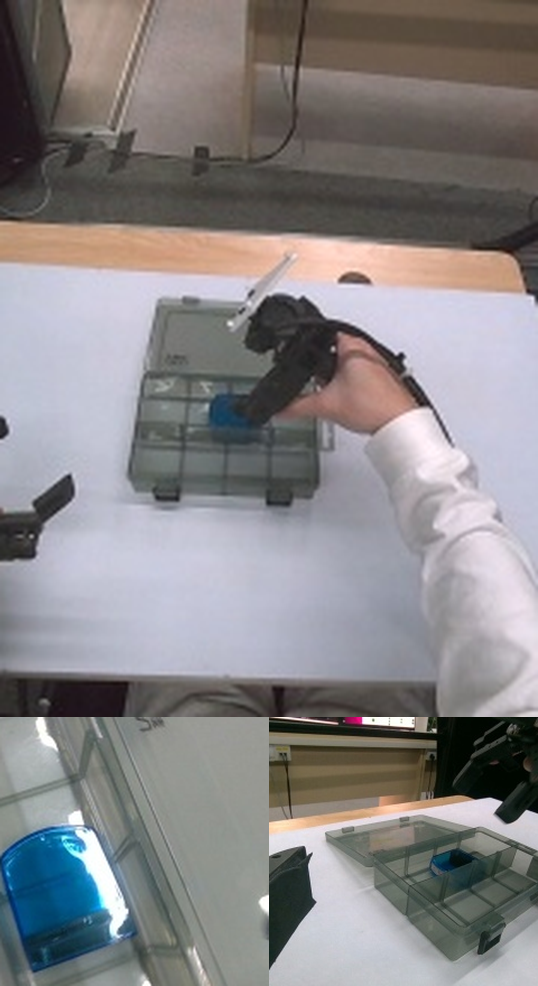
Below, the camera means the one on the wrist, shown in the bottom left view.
Let me know whether the laid-open lid located at 233,824 is farther from the camera than 45 cm.
A: Yes
B: No
Answer: B
Give me the range from the camera to point 6,907.
A: 17.4 cm
B: 4.1 cm
C: 8.4 cm
Answer: A
Let me know the depth of point 223,847.
A: 20.7 cm
B: 10.7 cm
Answer: A
